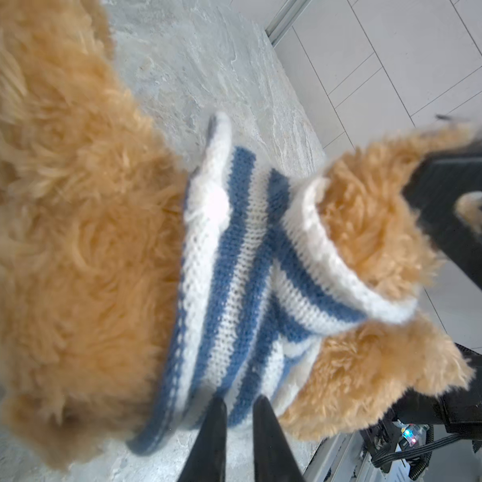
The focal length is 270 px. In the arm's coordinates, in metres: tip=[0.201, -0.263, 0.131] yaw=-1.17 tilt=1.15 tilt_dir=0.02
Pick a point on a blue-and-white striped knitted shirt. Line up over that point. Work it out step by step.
Blue-and-white striped knitted shirt: pixel (270, 292)
Where the gripper would land: (236, 412)
Offset right in the picture ~ -0.012 m, after correcting for the viewing angle (in raw pixels, the point is right of the landing spot)
Offset up in the picture ~ 0.028 m
Picture right, in the arm's axes = (cos(yaw), sin(yaw)) = (cos(-1.17), sin(-1.17)) = (0.390, -0.921)
Picture up, in the arm's axes = (-sin(yaw), cos(yaw)) = (0.921, 0.390)
Move = offset right * picture right + offset up * picture up = -0.012 * (0.390, -0.921) + 0.028 * (0.921, 0.390) = (0.021, 0.022) m
Target = tip + move = (0.201, -0.263) + (0.021, 0.022) = (0.222, -0.241) m
Distance to move = sqrt(0.021**2 + 0.022**2) = 0.030 m
Lined up already (within 0.02 m)? 0.030 >= 0.02, so no
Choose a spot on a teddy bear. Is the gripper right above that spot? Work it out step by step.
Teddy bear: pixel (98, 290)
Where the gripper would land: (236, 412)
Offset right in the picture ~ -0.054 m
Offset up in the picture ~ 0.025 m
Picture right, in the arm's axes = (cos(yaw), sin(yaw)) = (cos(-1.17), sin(-1.17)) = (0.390, -0.921)
Picture up, in the arm's axes = (-sin(yaw), cos(yaw)) = (0.921, 0.390)
Move = offset right * picture right + offset up * picture up = -0.054 * (0.390, -0.921) + 0.025 * (0.921, 0.390) = (0.002, 0.059) m
Target = tip + move = (0.201, -0.263) + (0.002, 0.059) = (0.203, -0.204) m
Distance to move = sqrt(0.002**2 + 0.059**2) = 0.059 m
Lined up (within 0.02 m)? 0.059 >= 0.02, so no
